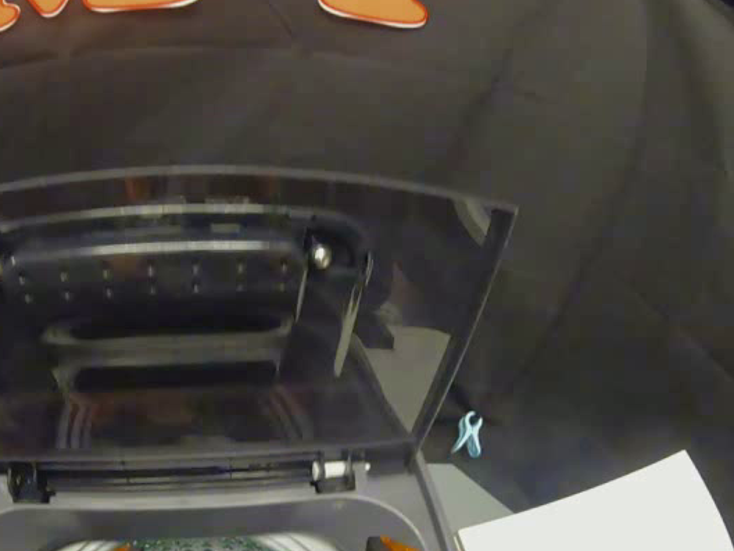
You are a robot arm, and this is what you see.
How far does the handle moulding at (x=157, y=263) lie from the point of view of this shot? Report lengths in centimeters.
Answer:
19 cm
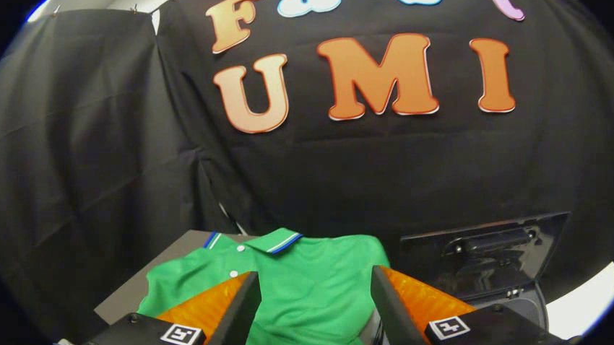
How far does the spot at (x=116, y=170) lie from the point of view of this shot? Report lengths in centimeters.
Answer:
61 cm
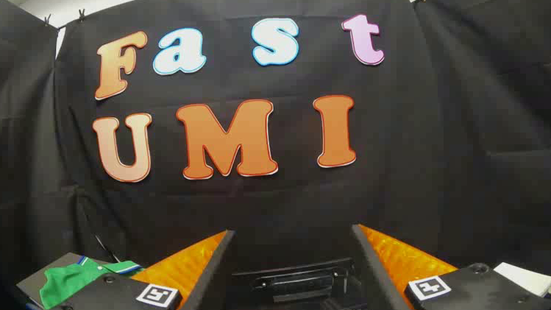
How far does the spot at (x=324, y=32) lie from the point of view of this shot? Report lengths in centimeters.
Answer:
89 cm
